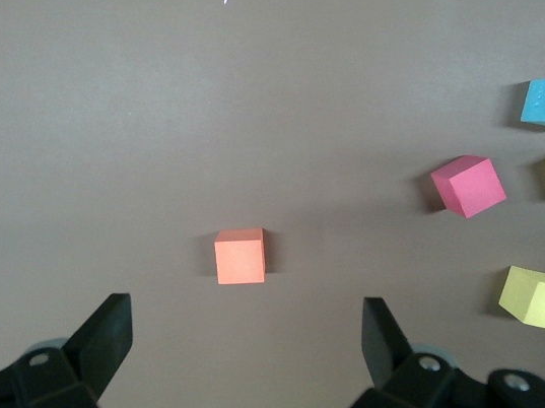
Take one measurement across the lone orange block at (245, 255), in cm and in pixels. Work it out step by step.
Actual size ≈ 6.7 cm
Opposite edges: (215, 257), (264, 255)
Apparent size = √((264 - 215)² + (257 - 255)²) = 49 px
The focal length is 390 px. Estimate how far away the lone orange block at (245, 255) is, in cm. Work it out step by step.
Depth = focal length × actual size / apparent size = 390 × 6.7 / 49 = 53.3 cm
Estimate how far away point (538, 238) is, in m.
0.59
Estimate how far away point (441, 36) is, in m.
0.55
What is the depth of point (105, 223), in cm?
58.0
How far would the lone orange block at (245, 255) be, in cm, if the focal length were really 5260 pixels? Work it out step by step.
Depth = focal length × actual size / apparent size = 5260 × 6.7 / 49 = 719.2 cm
